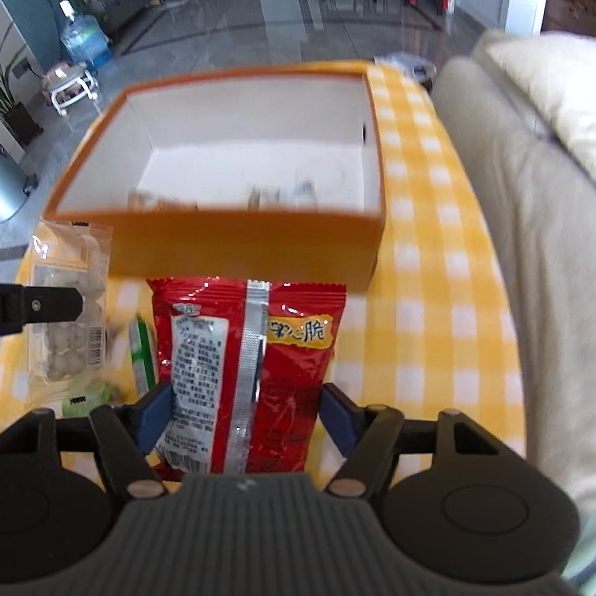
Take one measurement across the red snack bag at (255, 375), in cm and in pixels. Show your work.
Actual size ≈ 6.9 cm
Edges: (159, 374), (323, 377)
Size in the image = √((323 - 159)² + (377 - 374)²) = 164 px
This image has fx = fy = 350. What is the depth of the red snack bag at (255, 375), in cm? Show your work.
Depth = focal length · actual size / size in the image = 350 · 6.9 / 164 = 14.7 cm
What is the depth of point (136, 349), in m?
0.30
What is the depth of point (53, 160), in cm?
126.0
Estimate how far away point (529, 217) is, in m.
0.37
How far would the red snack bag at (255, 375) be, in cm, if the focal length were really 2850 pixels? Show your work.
Depth = focal length · actual size / size in the image = 2850 · 6.9 / 164 = 119.9 cm
